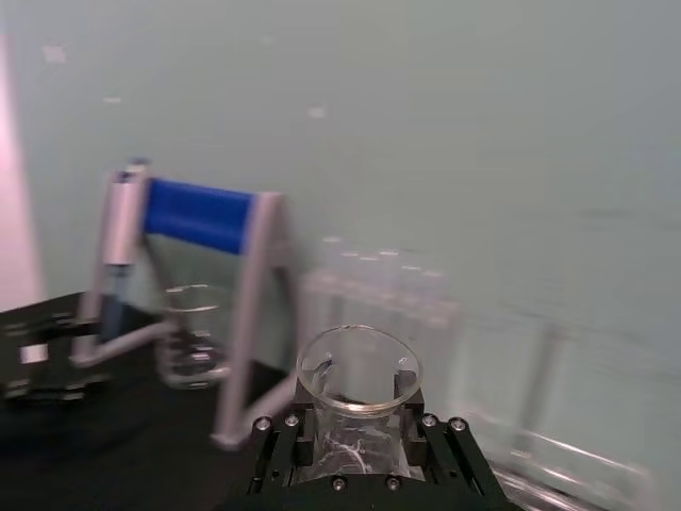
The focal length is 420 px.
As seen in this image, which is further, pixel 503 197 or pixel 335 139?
pixel 335 139

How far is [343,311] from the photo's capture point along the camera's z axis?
0.46 metres

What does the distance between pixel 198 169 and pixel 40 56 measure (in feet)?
1.54

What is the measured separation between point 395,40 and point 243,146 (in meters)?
0.24

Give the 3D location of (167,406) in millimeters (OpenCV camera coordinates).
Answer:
(-212, 187, 519)

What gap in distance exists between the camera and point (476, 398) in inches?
17.88

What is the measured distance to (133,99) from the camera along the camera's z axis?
67.0 centimetres

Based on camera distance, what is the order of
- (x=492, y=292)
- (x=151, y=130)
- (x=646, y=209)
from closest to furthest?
1. (x=646, y=209)
2. (x=492, y=292)
3. (x=151, y=130)

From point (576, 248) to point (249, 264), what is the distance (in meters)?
0.31

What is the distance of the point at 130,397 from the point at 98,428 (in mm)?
61

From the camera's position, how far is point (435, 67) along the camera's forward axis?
403 millimetres

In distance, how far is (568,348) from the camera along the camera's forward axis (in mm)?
392

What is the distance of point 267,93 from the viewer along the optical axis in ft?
1.71

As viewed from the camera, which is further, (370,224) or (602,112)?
(370,224)

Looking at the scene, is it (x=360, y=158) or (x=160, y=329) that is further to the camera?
(x=160, y=329)

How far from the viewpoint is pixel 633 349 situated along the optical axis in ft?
1.19

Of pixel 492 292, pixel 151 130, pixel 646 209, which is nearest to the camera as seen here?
pixel 646 209

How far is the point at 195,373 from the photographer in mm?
553

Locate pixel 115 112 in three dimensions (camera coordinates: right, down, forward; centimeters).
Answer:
(-37.6, -24.3, 70.4)

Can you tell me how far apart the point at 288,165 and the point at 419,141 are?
0.579 ft

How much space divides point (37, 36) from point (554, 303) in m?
0.98

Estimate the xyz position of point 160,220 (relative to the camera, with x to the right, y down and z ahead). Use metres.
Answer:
(-0.223, -0.044, 0.525)

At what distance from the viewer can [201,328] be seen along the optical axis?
0.56 metres
